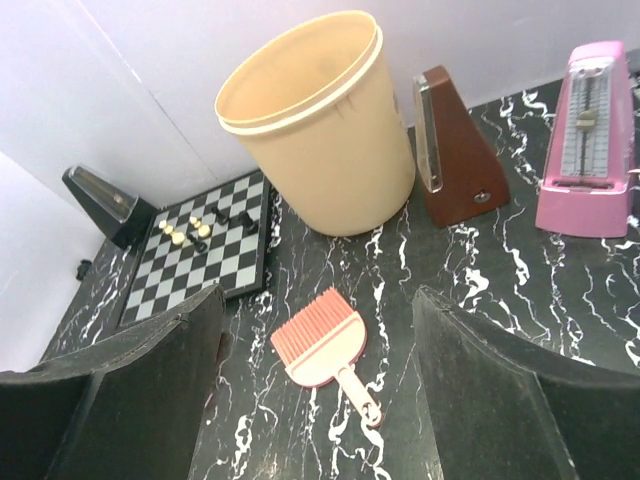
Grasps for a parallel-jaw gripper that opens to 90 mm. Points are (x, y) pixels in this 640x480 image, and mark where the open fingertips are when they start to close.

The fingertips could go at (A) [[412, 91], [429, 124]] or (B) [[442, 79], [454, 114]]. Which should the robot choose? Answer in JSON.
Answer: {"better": "B", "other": "blocked"}

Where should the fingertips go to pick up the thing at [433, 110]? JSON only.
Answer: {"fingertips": [[410, 119], [473, 92]]}

